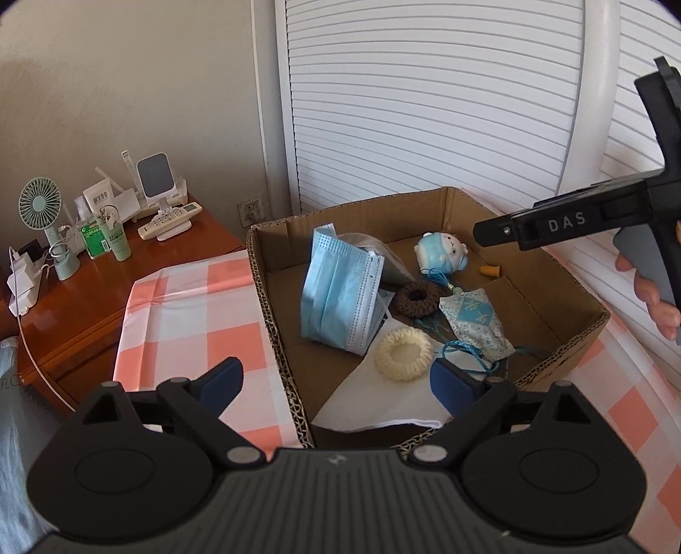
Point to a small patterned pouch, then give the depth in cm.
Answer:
(477, 326), 24.0 cm

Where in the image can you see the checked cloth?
(187, 324)

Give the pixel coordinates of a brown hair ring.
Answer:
[419,298]

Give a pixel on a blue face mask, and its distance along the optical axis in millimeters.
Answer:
(336,294), 253 millimeters

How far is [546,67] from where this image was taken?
0.29 m

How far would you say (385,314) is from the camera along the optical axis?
0.887 ft

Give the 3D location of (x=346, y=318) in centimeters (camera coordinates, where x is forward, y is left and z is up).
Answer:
(24.8, -0.8, -2.5)

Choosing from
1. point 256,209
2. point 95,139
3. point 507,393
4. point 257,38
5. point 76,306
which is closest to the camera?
point 507,393

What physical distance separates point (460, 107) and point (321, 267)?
0.41 meters

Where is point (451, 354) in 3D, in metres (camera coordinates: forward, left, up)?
(0.232, -0.090, -0.052)

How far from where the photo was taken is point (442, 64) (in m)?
0.42

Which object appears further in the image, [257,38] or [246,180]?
[246,180]

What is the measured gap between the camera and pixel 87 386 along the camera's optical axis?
0.41 meters

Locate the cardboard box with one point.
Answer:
(566, 337)

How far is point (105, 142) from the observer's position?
0.56 metres

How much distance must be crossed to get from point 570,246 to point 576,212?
336mm

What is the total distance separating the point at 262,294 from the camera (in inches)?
9.24

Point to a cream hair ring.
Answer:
(403, 355)

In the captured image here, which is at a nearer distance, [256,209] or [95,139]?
[95,139]

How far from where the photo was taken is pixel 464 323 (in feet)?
0.81

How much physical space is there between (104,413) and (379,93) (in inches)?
26.05

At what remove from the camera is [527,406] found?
0.08 meters

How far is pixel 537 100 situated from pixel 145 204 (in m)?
0.78
